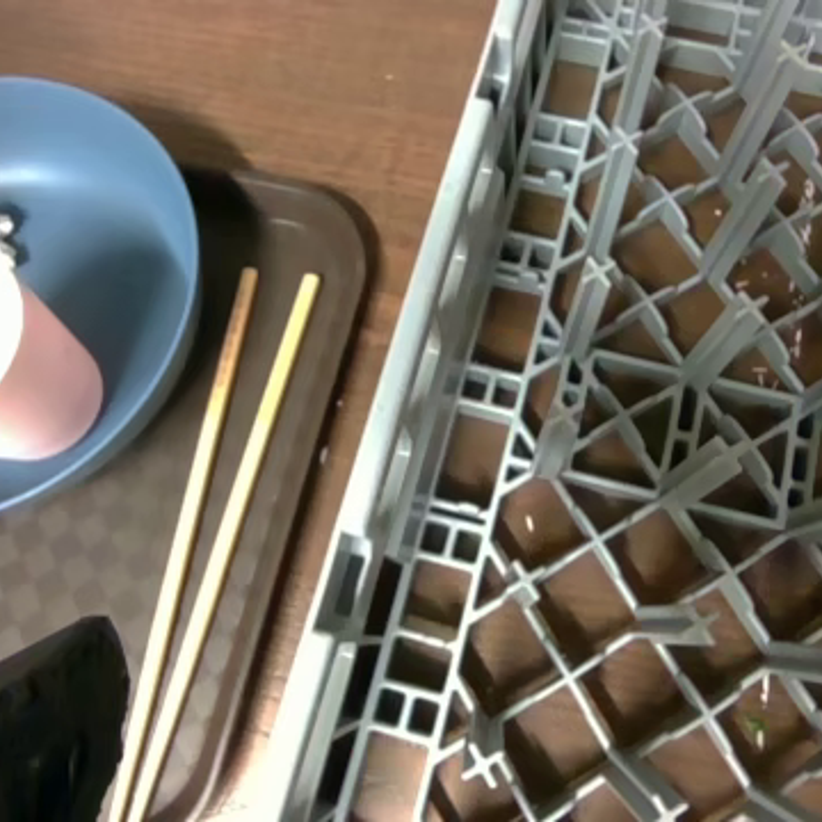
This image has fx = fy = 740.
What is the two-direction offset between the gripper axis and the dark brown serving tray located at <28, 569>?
Shift 19.1 centimeters to the left and 12.3 centimeters down.
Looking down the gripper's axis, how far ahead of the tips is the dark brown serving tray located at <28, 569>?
18.5 centimeters more.
